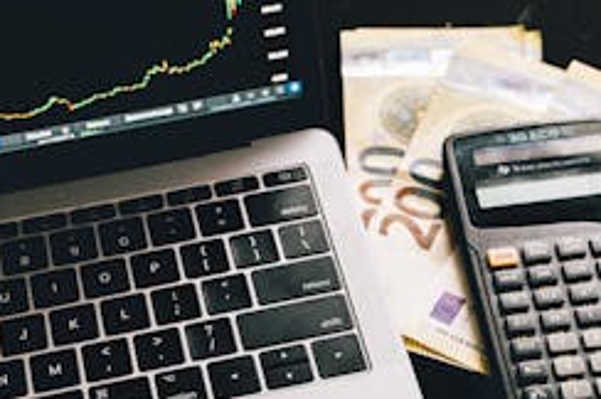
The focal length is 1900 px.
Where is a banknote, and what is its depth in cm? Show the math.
Location: (424, 198)
Endpoints: (407, 343), (491, 48)
Size in the image = sqrt((491 - 407)^2 + (343 - 48)^2) = 307 px
Actual size ≈ 11.7 cm
Distance from the camera = focal length * actual size / size in the image = 1900 * 11.7 / 307 = 72.4 cm
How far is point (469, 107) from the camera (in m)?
0.755
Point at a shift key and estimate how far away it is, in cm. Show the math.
Location: (294, 321)
Endpoints: (240, 333), (348, 311)
Size in the image = sqrt((348 - 240)^2 + (333 - 311)^2) = 110 px
Actual size ≈ 3.9 cm
Distance from the camera = focal length * actual size / size in the image = 1900 * 3.9 / 110 = 67.4 cm
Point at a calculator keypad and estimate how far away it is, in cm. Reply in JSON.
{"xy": [594, 336], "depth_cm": 66.5}
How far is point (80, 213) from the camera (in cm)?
70.1
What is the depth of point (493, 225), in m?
0.696
